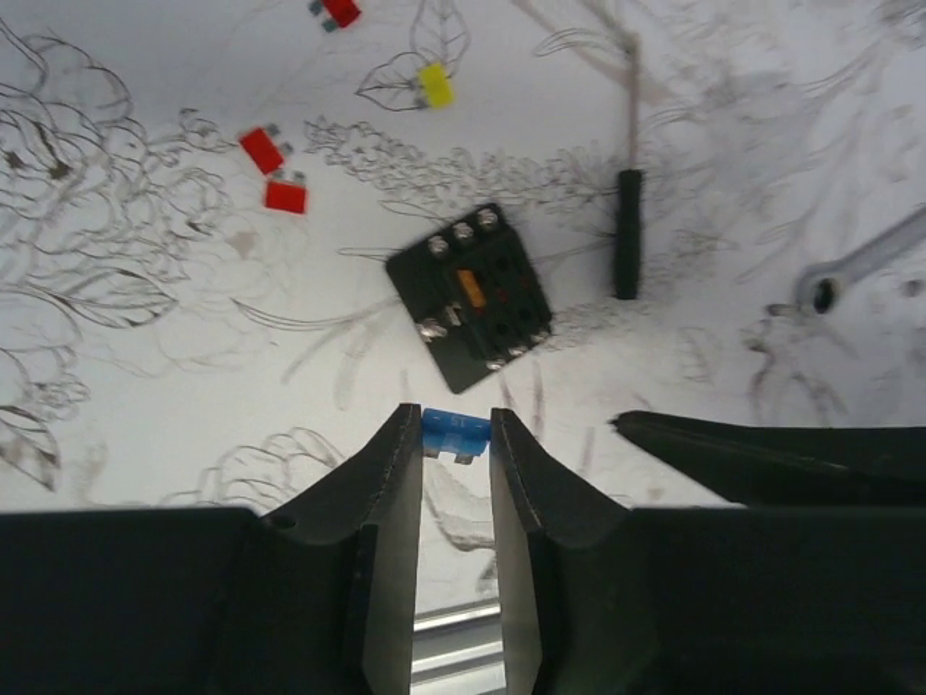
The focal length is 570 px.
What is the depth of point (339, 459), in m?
0.310
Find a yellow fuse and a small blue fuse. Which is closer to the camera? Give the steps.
Yellow fuse: pixel (431, 76), depth ≈ 28.0 cm
Small blue fuse: pixel (455, 433), depth ≈ 15.1 cm
Depths: 15.1 < 28.0
Closer to the camera: small blue fuse
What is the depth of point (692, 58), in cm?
32.9
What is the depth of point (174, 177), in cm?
25.4
